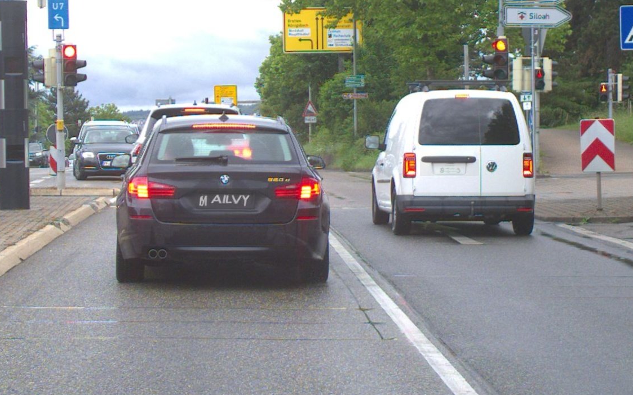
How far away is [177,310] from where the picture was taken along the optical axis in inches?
570

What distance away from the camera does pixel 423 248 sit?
21505 millimetres

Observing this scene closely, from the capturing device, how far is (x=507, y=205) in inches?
919

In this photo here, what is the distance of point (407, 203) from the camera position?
80.2 feet

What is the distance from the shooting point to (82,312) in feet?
47.2

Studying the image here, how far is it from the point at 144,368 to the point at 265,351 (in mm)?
1110

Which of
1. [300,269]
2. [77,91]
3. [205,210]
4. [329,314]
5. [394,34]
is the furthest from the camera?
[394,34]

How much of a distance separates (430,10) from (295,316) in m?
58.7

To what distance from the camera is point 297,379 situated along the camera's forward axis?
36.1 feet

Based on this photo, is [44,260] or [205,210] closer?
[205,210]

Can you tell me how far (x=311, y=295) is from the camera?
53.1 feet

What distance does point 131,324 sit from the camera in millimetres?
13700

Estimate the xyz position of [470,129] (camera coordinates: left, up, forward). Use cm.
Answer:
(-186, 82, 2339)

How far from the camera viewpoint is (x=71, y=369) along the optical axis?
11176mm

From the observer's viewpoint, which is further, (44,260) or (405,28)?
(405,28)

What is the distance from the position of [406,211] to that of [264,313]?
1033 centimetres

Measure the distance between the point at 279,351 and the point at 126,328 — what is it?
1445mm

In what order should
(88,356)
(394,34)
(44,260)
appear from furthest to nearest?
(394,34)
(44,260)
(88,356)

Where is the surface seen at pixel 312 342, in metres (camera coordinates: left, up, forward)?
(0.03, -0.95, 12.71)

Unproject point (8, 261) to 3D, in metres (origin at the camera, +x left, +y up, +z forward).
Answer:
(2.83, -0.58, 17.73)

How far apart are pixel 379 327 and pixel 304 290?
2777 millimetres

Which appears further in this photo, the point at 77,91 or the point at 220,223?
the point at 77,91

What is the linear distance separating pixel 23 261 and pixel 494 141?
7.03 meters
